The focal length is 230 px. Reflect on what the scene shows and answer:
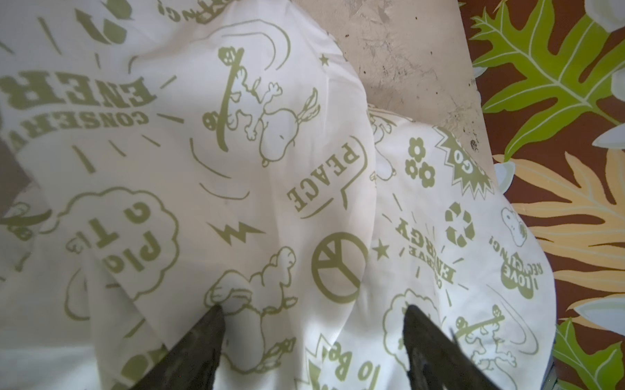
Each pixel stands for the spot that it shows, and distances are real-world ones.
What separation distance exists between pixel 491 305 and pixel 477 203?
0.231 ft

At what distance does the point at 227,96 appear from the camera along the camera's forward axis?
0.112 metres

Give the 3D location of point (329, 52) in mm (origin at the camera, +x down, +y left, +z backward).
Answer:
(-83, -11, -142)

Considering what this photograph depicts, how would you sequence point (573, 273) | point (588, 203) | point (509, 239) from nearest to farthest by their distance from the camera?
point (509, 239)
point (588, 203)
point (573, 273)

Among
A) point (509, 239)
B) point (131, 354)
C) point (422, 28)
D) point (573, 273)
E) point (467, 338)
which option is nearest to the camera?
point (131, 354)

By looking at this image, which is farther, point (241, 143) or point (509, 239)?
point (509, 239)

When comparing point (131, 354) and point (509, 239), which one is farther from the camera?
point (509, 239)

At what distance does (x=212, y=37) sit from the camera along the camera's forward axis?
10.8cm

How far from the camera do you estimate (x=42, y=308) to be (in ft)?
0.311

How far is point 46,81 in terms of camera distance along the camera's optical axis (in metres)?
0.076

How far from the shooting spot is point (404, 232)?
13.8cm

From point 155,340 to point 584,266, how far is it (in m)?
0.557

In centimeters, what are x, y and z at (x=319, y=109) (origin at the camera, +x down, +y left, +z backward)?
(-4.6, -0.4, -13.3)

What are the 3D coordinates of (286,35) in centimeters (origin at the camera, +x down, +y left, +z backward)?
(-8.1, 1.4, -12.4)

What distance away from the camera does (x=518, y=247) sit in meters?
0.193

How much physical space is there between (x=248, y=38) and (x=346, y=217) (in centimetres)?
9.8

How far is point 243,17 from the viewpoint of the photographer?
0.370ft

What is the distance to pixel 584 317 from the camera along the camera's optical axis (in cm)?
38.0

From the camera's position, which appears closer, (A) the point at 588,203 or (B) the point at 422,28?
(B) the point at 422,28

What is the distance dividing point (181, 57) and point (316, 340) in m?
0.135

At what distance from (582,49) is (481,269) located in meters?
0.357

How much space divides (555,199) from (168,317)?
1.724 ft

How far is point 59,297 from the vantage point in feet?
0.316
